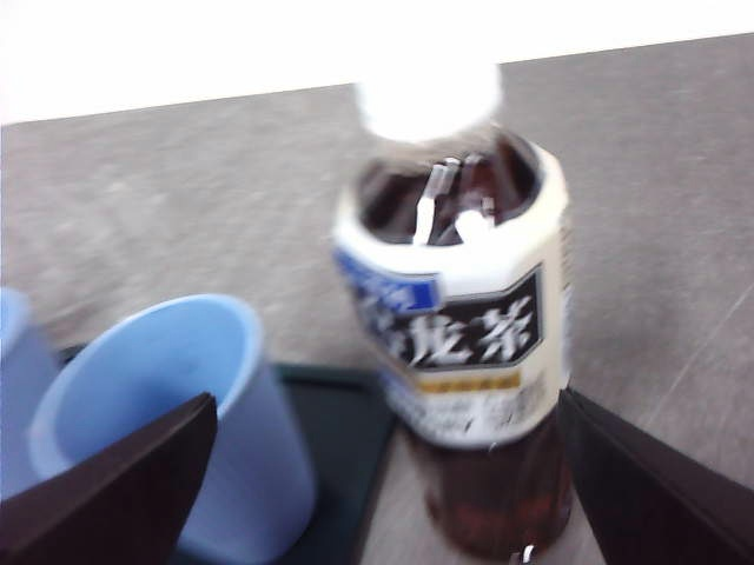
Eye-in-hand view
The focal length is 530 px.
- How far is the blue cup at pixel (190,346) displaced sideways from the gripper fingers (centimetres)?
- It's 8.8 centimetres to the left.
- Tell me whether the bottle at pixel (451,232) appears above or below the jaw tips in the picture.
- The bottle at pixel (451,232) appears above the jaw tips in the picture.
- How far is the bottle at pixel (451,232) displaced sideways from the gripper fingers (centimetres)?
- It's 1.4 centimetres to the right.
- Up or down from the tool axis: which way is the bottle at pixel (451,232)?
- You'd move up.
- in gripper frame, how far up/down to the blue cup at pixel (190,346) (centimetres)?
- You'd move 4.1 centimetres down.
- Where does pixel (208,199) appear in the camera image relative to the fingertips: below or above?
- In the camera image, pixel (208,199) is above the fingertips.
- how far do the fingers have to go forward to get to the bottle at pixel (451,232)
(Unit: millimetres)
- Still 13 millimetres.
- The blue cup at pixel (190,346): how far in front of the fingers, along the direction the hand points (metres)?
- 0.107 metres in the pointing direction.
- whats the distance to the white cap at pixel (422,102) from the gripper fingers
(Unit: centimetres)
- About 6.8 centimetres.
